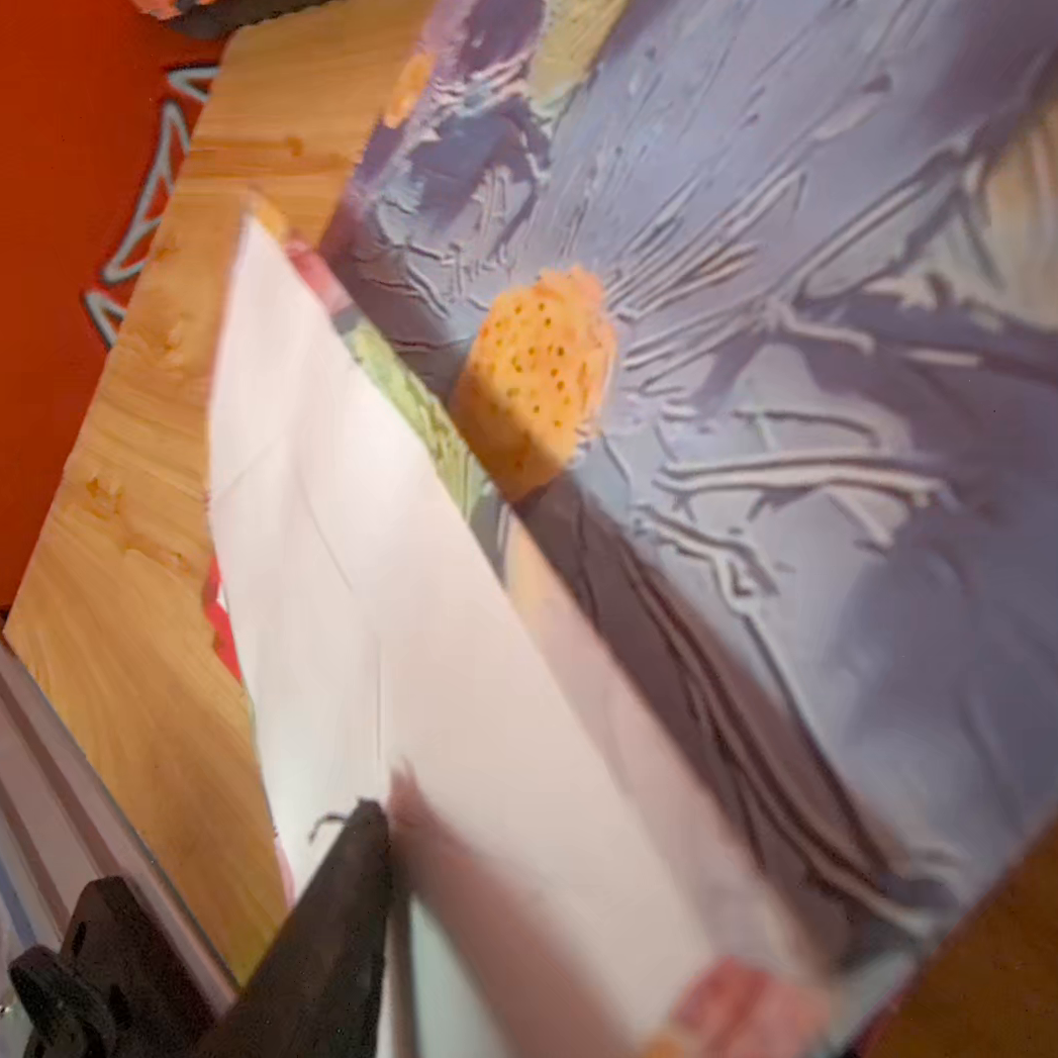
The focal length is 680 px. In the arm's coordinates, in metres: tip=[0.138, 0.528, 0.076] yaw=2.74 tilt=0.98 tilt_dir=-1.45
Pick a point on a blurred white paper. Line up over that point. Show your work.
Blurred white paper: pixel (407, 641)
Where the gripper would land: (522, 833)
Gap right in the picture ≈ -0.011 m
Gap up in the picture ≈ 0.024 m
Picture right, in the arm's axes = (cos(yaw), sin(yaw)) = (cos(2.74), sin(2.74)) = (-0.920, 0.391)
Picture up, in the arm's axes = (-sin(yaw), cos(yaw)) = (-0.391, -0.920)
Move = gap right × picture right + gap up × picture up = -0.011 × (-0.920, 0.391) + 0.024 × (-0.391, -0.920) = (0.001, -0.026) m
Goal = tip + move = (0.138, 0.528) + (0.001, -0.026) = (0.139, 0.502) m
Length of the move = √(0.001² + (-0.026)²) = 0.026 m
Lined up to begin with (within 0.02 m)? 0.026 ≥ 0.02, so no
